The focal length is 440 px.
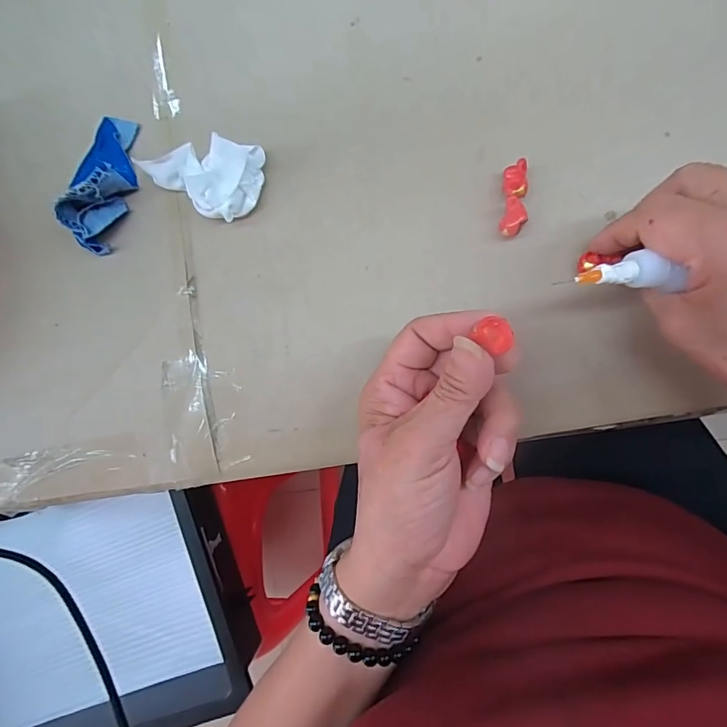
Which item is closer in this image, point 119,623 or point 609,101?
point 609,101

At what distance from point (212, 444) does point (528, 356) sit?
203mm

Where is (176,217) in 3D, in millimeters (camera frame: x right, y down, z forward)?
(-125, -97, 294)

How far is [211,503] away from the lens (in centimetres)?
53.1

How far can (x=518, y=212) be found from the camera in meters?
0.247

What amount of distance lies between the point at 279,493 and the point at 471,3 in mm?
593

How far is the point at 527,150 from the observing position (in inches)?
10.17

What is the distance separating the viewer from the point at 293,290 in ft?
0.907

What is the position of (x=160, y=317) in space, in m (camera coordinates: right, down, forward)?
(-0.133, -0.030, 0.289)

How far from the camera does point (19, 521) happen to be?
50.7cm

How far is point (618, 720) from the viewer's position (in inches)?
6.70

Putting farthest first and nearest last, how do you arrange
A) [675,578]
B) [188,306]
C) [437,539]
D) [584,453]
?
[584,453]
[188,306]
[675,578]
[437,539]

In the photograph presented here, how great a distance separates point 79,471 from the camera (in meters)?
0.295

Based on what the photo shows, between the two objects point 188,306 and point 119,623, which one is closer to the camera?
point 188,306

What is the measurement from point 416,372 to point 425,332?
0.066ft

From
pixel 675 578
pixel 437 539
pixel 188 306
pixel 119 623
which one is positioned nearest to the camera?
pixel 437 539

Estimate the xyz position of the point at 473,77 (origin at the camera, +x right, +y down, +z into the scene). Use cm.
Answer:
(6.7, -17.3, 26.7)

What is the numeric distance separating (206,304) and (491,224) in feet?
0.603

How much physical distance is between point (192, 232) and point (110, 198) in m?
0.062

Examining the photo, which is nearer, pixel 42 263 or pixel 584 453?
pixel 42 263

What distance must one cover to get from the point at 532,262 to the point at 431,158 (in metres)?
0.087

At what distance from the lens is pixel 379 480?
199 mm

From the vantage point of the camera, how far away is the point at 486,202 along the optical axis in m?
0.259
